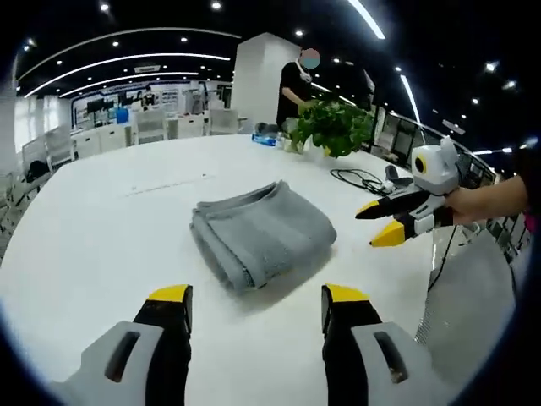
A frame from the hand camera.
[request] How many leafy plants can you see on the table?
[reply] I can see one leafy plant on the table.
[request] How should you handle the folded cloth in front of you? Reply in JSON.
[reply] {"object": "folded grey cloth", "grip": "pinch a folded edge gently between both jaws", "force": "light", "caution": "lift slowly and keep the layers together so it does not unfold"}
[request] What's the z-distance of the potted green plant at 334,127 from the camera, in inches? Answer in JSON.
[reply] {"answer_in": 25.2}
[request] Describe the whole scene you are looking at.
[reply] A folded grey cloth lies on a large white table, with two yellow-tipped gripper fingers in the foreground. On the right, a hand holds another yellow-tipped gripper, and a leafy green plant sits towards the back of the table. Behind it is a person in dark clothing in a bright, open office with strip lights on a dark ceiling.
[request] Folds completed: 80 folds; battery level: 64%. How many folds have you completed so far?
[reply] I have completed 80 folds so far.
